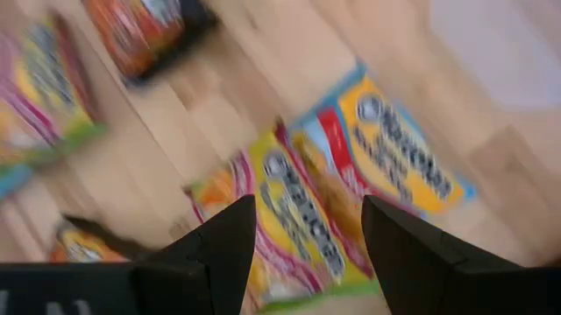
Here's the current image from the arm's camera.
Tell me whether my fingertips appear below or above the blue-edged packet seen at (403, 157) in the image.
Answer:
below
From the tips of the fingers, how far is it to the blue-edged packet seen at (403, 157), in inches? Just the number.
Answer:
5.2
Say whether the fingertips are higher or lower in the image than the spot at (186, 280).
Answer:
higher
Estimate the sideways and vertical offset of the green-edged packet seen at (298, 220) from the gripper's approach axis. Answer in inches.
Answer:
left 0.1 and down 2.1
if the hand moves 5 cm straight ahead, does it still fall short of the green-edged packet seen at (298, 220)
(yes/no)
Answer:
yes
